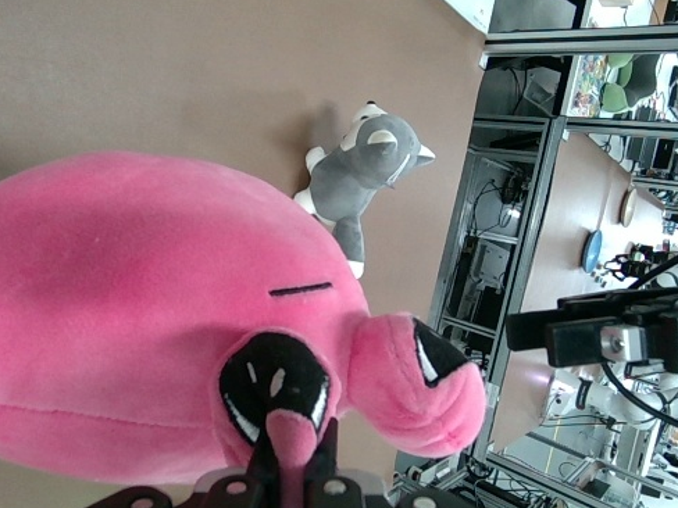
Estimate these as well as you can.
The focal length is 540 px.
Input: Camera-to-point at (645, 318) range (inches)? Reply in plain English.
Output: The point at (645, 318) appears at a camera distance of 11.5 inches.
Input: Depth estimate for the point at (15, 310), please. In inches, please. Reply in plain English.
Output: The camera sees the point at (15, 310) at a depth of 6.5 inches.
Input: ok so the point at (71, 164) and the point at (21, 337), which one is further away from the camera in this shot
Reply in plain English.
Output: Out of the point at (71, 164) and the point at (21, 337), the one further from the camera is the point at (71, 164).
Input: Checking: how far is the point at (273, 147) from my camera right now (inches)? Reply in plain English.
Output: The distance from the camera to the point at (273, 147) comes out to 31.4 inches.
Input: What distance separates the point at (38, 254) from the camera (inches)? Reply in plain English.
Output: The point at (38, 254) appears at a camera distance of 6.8 inches.
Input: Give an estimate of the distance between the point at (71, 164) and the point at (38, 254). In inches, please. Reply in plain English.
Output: The direct distance between the point at (71, 164) and the point at (38, 254) works out to 1.7 inches.
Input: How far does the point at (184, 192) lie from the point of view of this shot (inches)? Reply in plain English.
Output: By my estimate, the point at (184, 192) is 7.8 inches from the camera.
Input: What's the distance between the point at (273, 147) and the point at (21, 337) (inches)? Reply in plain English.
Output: The estimated distance from the point at (21, 337) to the point at (273, 147) is 26.0 inches.
